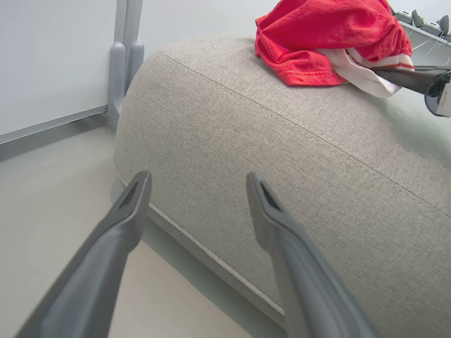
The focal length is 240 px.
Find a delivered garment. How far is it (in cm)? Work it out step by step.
Location: (325, 39)
Endpoints: (256, 48), (411, 48)
Apparent span = 411 - 256 = 155 px
Real span ≈ 17.6 cm
Depth = focal length × real span / apparent span = 240 × 17.6 / 155 = 27.3 cm
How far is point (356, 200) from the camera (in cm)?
21.9
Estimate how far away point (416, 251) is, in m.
0.203
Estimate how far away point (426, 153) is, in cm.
23.2
